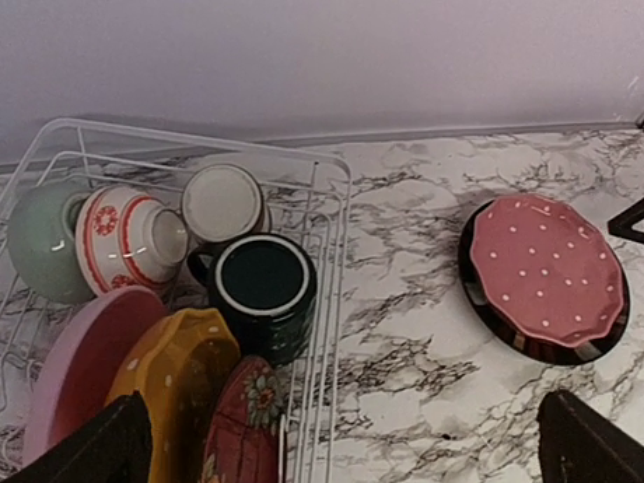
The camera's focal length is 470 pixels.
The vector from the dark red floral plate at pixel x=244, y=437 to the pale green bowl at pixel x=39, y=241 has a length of 23.6 centimetres.
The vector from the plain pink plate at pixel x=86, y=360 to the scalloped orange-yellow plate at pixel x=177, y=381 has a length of 5.2 centimetres.
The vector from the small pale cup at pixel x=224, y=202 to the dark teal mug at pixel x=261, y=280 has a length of 7.5 centimetres.
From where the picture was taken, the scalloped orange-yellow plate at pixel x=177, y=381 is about 22.7 centimetres away.
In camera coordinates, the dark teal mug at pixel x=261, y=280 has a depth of 33.6 centimetres.
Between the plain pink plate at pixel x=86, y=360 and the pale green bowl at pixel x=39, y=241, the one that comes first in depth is the plain pink plate.
